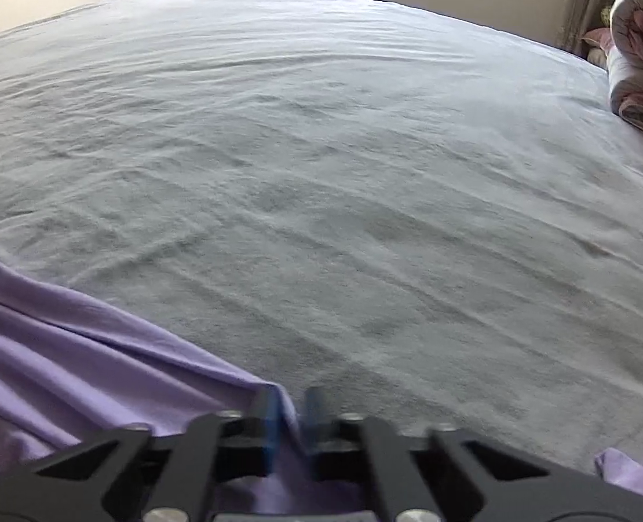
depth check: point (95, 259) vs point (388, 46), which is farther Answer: point (388, 46)
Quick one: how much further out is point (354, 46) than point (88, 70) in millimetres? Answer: about 148 millimetres
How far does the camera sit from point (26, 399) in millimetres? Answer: about 128 millimetres
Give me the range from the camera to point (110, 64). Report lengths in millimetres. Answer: about 512 millimetres
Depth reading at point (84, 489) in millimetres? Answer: about 57 millimetres
